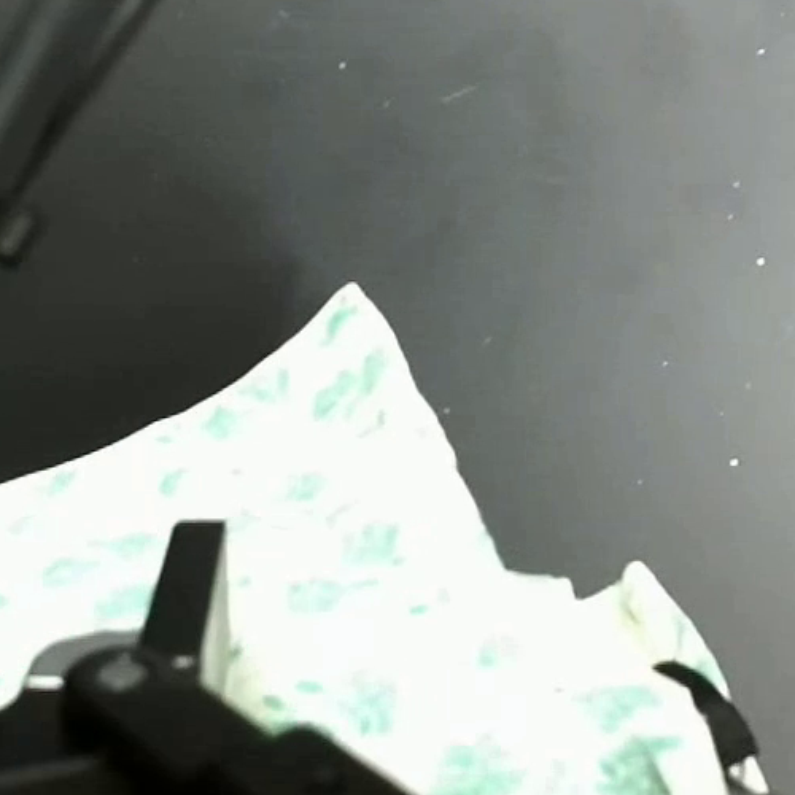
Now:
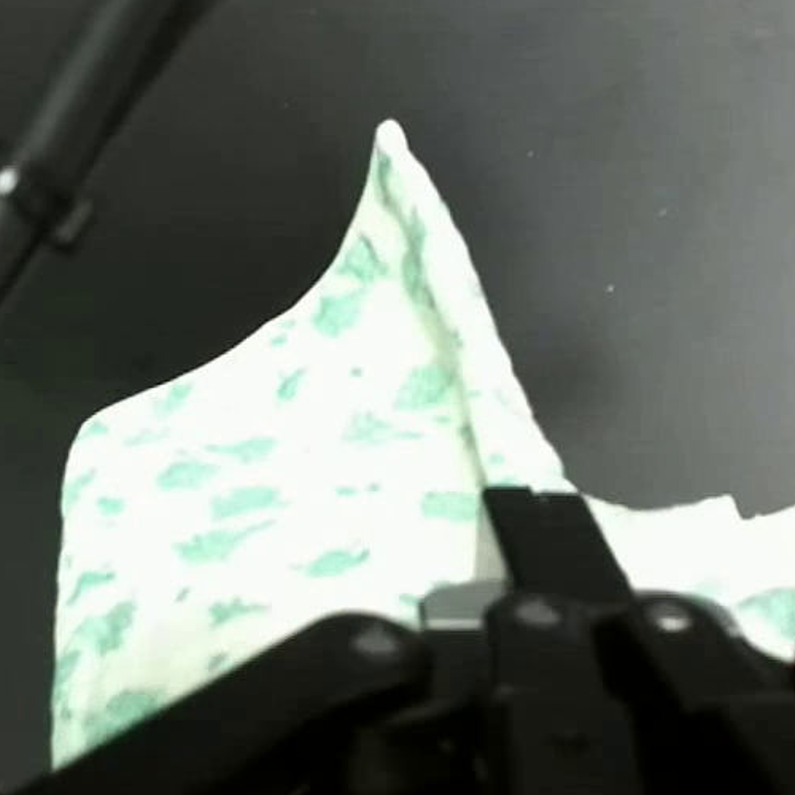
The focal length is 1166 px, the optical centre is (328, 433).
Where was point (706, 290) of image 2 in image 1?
[532, 406]
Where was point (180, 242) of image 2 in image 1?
[44, 387]
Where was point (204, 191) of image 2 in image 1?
[64, 340]
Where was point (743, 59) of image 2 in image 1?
[543, 204]
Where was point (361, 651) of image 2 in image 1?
on the gripper
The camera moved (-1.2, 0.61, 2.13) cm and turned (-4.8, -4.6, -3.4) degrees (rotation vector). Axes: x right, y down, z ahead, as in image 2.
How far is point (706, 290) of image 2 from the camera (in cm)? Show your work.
Same point in image 1: (532, 406)
Lens distortion: small
Without the rotation = (532, 406) rotated by (4.8, 4.6, 3.4) degrees = (636, 322)
Shift in x = 636 - 706 = -70 px
Pixels from centre = 636 - 328 = 308 px
Depth = (focal length · move right - pixels from centre · move ahead) / shift = (1166 · (-1.2) - 308 · 2.13) / (-70) = (-1399.2 - 656.04) / (-70) = -2055.24 / (-70) = 29.4 cm
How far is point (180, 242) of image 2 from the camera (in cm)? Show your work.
Same point in image 1: (44, 387)
Lens distortion: small
Without the rotation = (44, 387) rotated by (4.8, 4.6, 3.4) degrees = (146, 276)
Shift in x = 146 - 180 = -34 px
Pixels from centre = 146 - 328 = -182 px
Depth = (focal length · move right - pixels from centre · move ahead) / shift = (1166 · (-1.2) - (-182) · 2.13) / (-34) = (-1399.2 - (-387.66)) / (-34) = -1011.54 / (-34) = 29.8 cm
